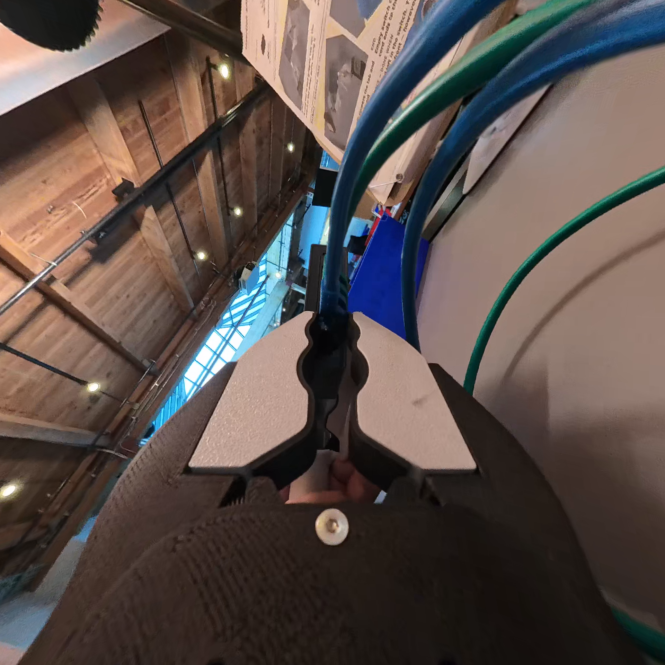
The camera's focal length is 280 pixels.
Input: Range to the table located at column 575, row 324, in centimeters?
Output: 14.2cm.
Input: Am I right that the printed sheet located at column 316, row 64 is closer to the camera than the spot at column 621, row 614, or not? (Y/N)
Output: N.
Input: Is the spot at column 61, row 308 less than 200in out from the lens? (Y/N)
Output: Y.
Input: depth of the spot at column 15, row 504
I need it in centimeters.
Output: 344.5cm.
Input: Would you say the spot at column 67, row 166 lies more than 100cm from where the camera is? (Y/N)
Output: Y.
